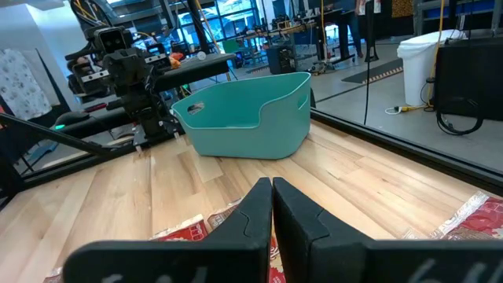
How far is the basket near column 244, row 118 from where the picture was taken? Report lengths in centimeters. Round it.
66
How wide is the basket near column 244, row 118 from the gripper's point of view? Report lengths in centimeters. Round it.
26
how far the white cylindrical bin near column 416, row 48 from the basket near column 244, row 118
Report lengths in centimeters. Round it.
211
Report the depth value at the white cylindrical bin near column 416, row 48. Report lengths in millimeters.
2072
